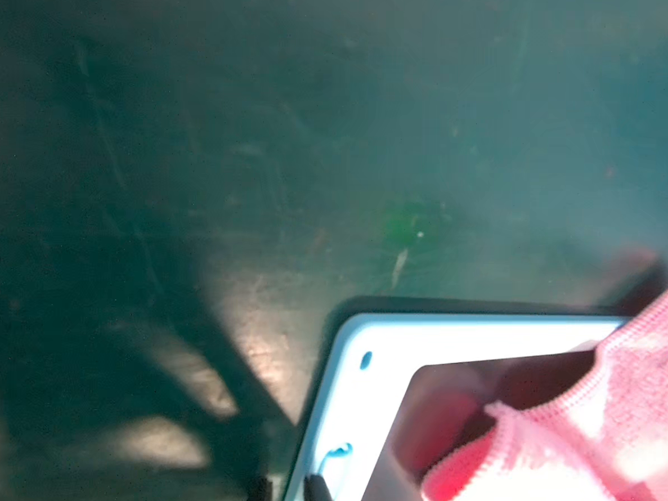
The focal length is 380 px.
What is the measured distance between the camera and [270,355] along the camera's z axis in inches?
3.11

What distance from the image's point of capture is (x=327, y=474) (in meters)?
0.098

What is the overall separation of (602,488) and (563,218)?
94 millimetres

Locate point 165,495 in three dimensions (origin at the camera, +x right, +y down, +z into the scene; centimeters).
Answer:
(-3.7, 5.0, 8.0)

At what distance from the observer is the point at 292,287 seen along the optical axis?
0.247 feet

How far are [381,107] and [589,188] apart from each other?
0.075m

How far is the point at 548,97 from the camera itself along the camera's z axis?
0.090 meters

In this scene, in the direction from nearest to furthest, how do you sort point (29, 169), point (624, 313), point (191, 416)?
point (29, 169), point (191, 416), point (624, 313)

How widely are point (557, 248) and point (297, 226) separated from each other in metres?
0.085

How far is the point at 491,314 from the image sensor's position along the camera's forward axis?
0.370ft

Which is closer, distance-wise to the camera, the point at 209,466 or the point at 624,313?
the point at 209,466

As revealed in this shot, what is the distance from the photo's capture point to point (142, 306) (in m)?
0.061

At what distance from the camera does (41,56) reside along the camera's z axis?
4.2 centimetres

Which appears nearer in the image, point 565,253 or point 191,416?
point 191,416

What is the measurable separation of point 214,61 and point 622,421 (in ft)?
0.612

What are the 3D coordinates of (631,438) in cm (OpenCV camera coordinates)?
(11.4, 6.8, 16.1)

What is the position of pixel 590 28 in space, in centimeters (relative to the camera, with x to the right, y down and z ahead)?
(5.5, -4.5, 8.9)

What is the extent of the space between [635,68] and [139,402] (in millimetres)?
134

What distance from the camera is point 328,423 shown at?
3.59 inches

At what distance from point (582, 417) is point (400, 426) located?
0.085 m

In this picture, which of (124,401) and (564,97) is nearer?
(124,401)

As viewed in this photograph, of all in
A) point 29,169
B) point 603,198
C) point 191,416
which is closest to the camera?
point 29,169

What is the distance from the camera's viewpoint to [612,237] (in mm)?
131
